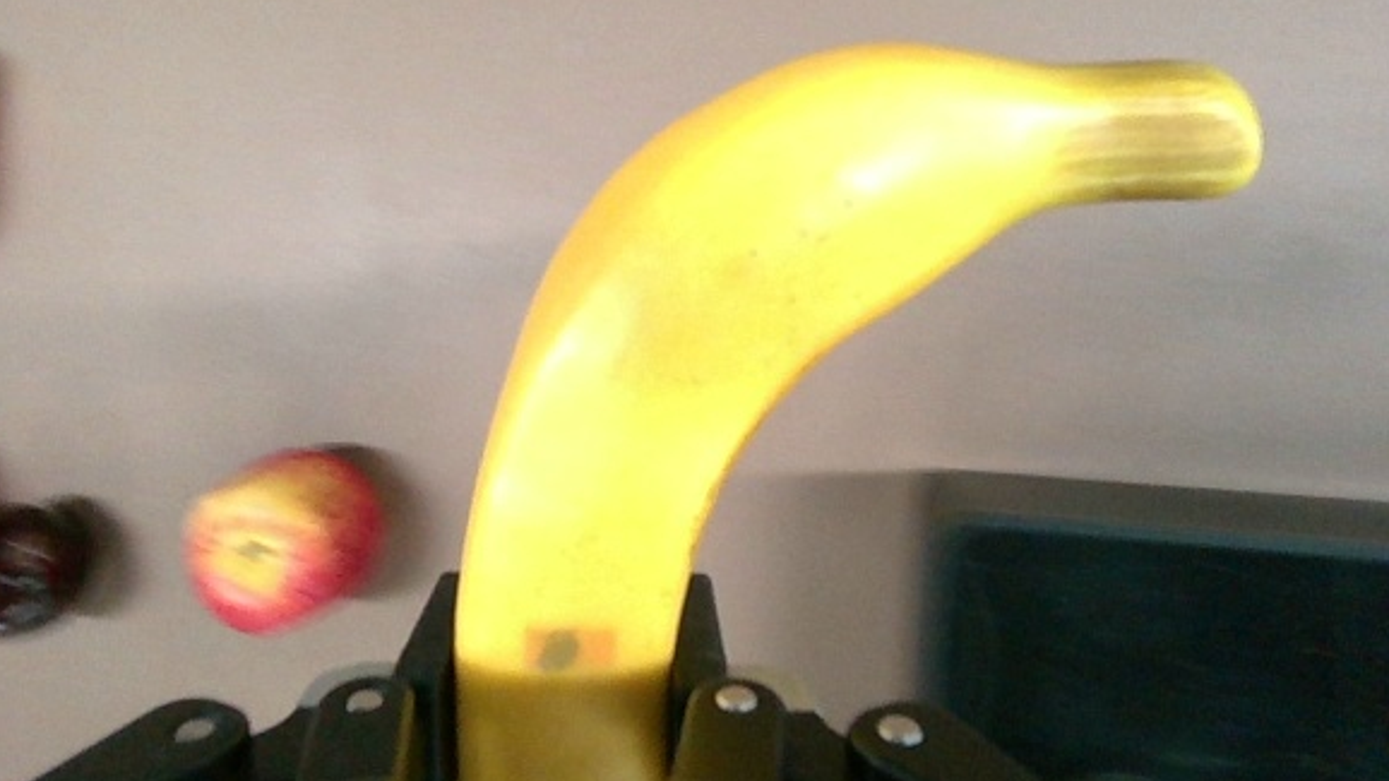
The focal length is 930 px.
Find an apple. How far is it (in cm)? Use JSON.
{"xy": [282, 541], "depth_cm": 36.9}
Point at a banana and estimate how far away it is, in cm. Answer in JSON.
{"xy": [806, 200], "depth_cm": 12.1}
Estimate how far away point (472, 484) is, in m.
0.42
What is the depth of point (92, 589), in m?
0.46
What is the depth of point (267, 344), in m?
0.43
